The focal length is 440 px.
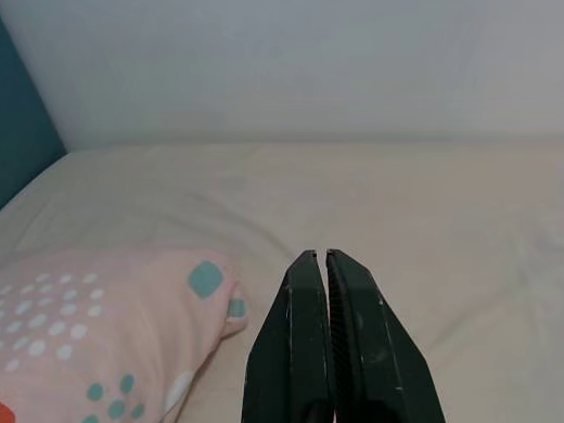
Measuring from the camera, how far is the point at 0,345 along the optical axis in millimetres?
365

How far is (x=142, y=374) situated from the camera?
0.394m

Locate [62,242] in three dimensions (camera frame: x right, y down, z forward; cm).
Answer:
(-37.8, 5.3, 75.4)

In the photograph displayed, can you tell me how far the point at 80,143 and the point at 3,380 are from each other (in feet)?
2.542

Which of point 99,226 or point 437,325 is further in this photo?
point 99,226

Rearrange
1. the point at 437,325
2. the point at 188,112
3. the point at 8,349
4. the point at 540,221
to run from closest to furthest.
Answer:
the point at 8,349 → the point at 437,325 → the point at 540,221 → the point at 188,112

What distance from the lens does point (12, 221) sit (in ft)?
2.683

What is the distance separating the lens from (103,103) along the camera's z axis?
0.943 metres

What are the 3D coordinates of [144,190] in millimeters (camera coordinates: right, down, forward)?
(-257, -40, 825)

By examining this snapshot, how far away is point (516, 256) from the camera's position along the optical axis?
22.92 inches

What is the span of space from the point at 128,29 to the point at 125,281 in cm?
59.4

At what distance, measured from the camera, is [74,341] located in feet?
1.247

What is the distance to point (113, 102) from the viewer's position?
938mm

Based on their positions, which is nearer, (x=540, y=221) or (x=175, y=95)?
(x=540, y=221)

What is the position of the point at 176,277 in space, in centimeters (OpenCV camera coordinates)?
(-11.2, 7.0, 46.7)

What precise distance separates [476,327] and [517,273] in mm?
108

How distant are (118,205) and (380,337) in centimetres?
79.0

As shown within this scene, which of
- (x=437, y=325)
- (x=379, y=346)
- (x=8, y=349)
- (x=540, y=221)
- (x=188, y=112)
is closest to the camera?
(x=379, y=346)

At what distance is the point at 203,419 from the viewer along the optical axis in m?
0.446

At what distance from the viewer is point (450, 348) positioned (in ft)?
1.592

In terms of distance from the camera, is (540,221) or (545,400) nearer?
(545,400)

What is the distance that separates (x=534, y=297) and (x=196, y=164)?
0.610 m

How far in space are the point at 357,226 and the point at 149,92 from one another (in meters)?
0.528
